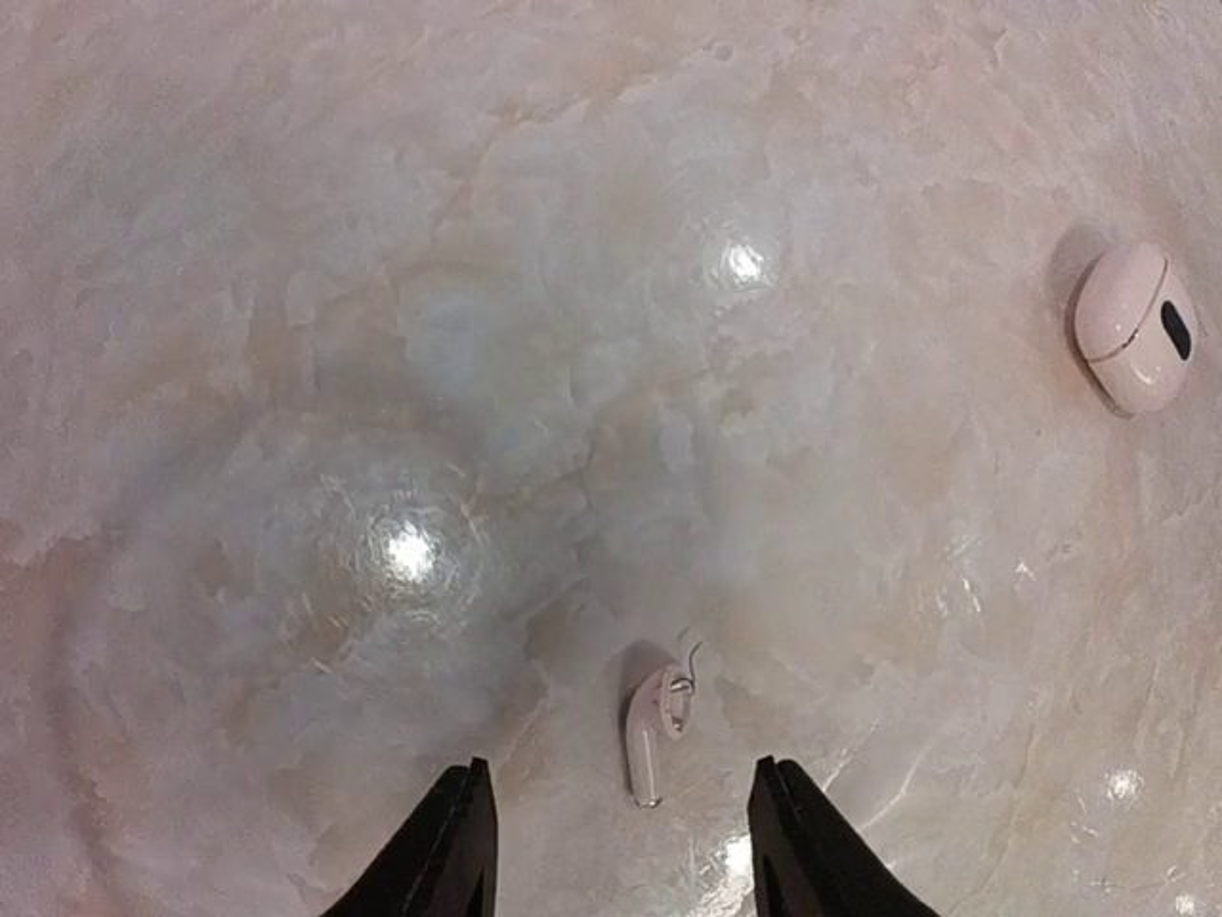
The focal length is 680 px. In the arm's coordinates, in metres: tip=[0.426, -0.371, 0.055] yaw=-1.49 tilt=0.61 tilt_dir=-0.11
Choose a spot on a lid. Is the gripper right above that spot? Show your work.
Lid: pixel (1127, 277)
Where the gripper would land: (591, 725)
Offset right in the image: about 0.156 m
Offset up in the image: about 0.109 m
Image right, in the arm's axes = (cos(yaw), sin(yaw)) = (cos(-1.49), sin(-1.49)) = (0.081, -0.997)
Image up, in the arm's axes = (-sin(yaw), cos(yaw)) = (0.997, 0.081)
Move = offset right * image right + offset up * image up = 0.156 * (0.081, -0.997) + 0.109 * (0.997, 0.081) = (0.121, -0.147) m
Target = tip + move = (0.426, -0.371) + (0.121, -0.147) = (0.547, -0.518) m
Length of the move = sqrt(0.121^2 + (-0.147)^2) = 0.190 m
Lined up (within 0.02 m)? 0.190 >= 0.02, so no
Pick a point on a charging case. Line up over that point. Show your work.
Charging case: pixel (1135, 319)
Where the gripper would land: (591, 725)
Offset right in the image: about 0.153 m
Offset up in the image: about 0.095 m
Image right, in the arm's axes = (cos(yaw), sin(yaw)) = (cos(-1.49), sin(-1.49)) = (0.081, -0.997)
Image up, in the arm's axes = (-sin(yaw), cos(yaw)) = (0.997, 0.081)
Move = offset right * image right + offset up * image up = 0.153 * (0.081, -0.997) + 0.095 * (0.997, 0.081) = (0.107, -0.145) m
Target = tip + move = (0.426, -0.371) + (0.107, -0.145) = (0.533, -0.516) m
Length of the move = sqrt(0.107^2 + (-0.145)^2) = 0.180 m
Lined up before moving (within 0.02 m)? 0.180 >= 0.02, so no
